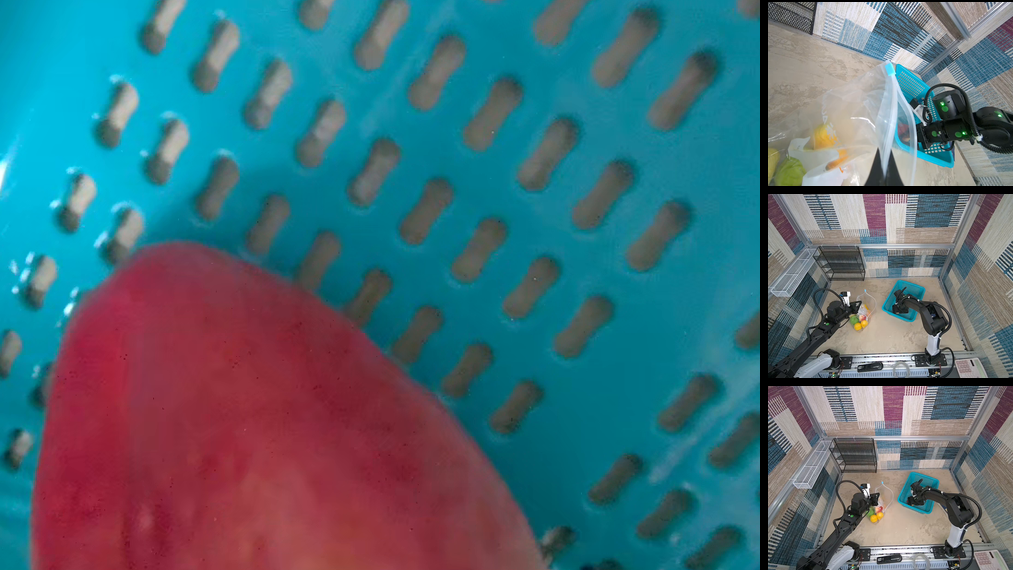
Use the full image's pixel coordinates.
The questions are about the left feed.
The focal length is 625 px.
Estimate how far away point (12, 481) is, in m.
0.11
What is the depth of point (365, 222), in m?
0.09
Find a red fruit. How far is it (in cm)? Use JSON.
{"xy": [279, 480], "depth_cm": 6.6}
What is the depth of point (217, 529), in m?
0.07
